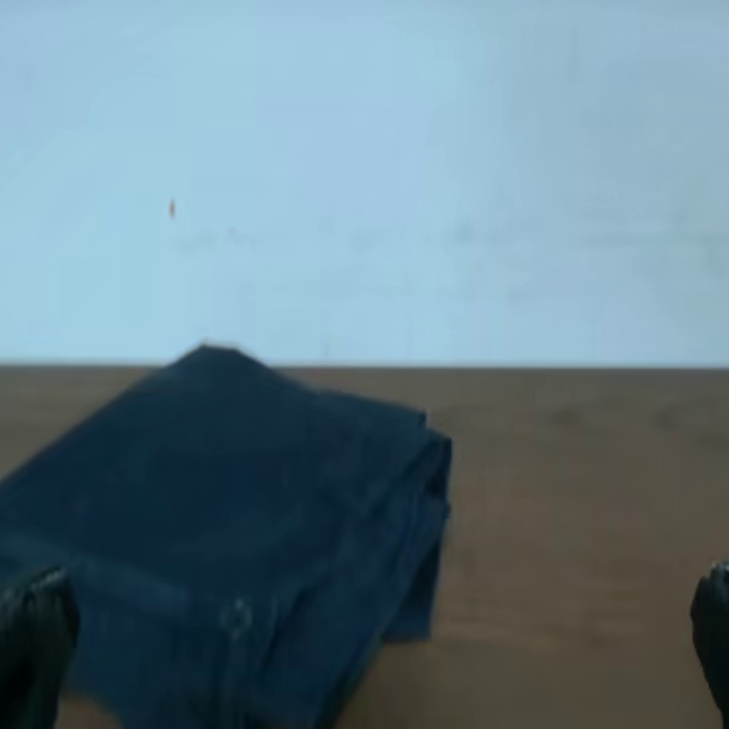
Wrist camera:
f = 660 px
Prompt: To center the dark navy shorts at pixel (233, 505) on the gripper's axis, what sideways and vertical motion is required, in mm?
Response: 92 to the left, 173 down

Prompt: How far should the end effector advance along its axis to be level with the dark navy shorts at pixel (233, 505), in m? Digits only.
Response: 0.242

